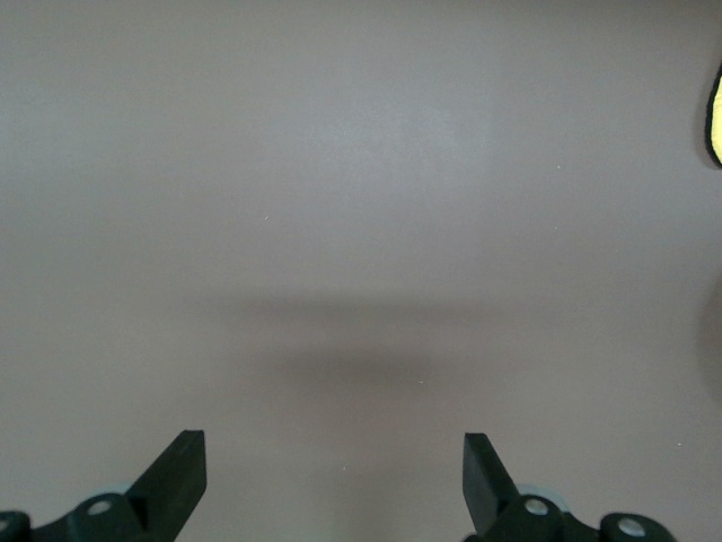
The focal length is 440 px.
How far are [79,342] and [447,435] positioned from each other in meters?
0.52

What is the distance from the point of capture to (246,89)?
0.53 m

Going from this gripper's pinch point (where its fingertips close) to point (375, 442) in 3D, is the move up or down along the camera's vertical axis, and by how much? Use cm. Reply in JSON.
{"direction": "down", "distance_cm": 16.6}

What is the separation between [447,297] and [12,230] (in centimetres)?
57.6

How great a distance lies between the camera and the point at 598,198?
0.54 meters

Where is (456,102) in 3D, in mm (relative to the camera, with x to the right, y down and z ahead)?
(112, -211, 530)

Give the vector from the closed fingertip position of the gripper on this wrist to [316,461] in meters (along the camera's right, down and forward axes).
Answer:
(-0.057, 0.196, 0.443)

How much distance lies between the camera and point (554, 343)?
574 millimetres

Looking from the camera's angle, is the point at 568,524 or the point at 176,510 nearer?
the point at 568,524

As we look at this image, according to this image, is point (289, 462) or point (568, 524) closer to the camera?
point (568, 524)

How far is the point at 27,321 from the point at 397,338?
50.1 cm

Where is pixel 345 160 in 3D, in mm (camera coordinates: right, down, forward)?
(-23, -143, 544)

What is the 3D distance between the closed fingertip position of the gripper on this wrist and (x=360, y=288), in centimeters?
40.8

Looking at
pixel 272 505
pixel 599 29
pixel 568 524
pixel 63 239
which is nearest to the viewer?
pixel 568 524

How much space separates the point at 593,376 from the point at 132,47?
72.2 cm

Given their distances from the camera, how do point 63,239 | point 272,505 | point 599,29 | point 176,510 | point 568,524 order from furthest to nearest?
1. point 272,505
2. point 63,239
3. point 599,29
4. point 176,510
5. point 568,524

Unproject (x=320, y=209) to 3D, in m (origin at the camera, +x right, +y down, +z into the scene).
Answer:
(-0.055, -0.084, 0.555)

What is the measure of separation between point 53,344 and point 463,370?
0.56 metres

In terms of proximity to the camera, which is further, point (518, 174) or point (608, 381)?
point (608, 381)

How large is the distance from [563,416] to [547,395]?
3.7cm

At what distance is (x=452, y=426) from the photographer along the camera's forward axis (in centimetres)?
59.5

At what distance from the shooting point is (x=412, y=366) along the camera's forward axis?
0.58 m

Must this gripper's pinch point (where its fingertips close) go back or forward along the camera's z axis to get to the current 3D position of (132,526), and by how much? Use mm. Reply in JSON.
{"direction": "back", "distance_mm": 68}

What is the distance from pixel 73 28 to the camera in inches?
20.80

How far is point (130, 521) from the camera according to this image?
0.10 metres

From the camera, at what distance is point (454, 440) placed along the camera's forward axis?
598 millimetres

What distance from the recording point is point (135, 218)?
56.3 cm
